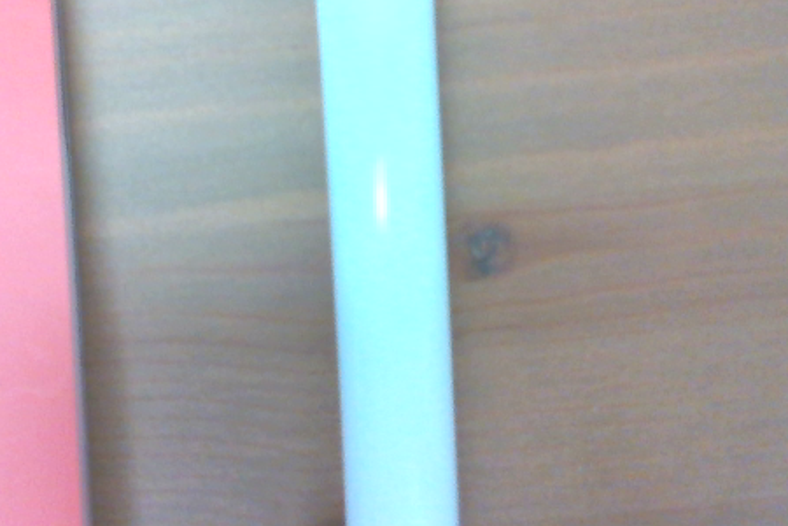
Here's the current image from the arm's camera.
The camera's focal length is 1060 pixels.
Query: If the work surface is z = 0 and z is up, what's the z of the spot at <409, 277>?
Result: ~1.6 centimetres
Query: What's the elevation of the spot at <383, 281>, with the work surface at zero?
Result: ~1.6 centimetres
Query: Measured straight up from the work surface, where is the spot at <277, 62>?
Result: ~0.0 centimetres
